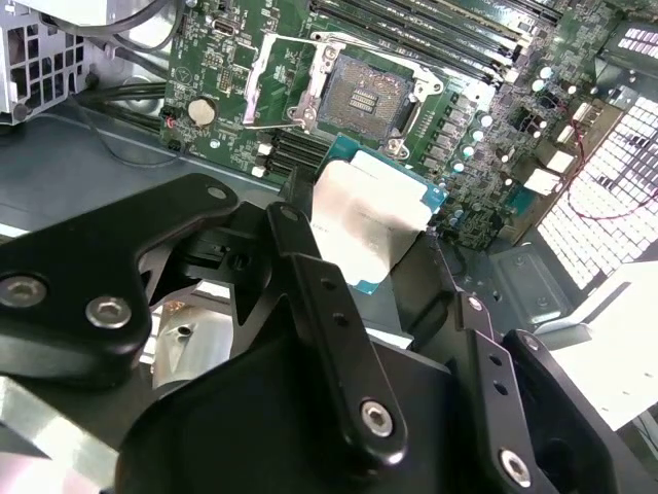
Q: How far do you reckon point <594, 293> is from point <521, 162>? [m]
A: 0.130 metres
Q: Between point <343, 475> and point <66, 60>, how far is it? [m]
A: 0.331 metres
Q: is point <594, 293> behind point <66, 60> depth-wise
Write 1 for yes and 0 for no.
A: 0
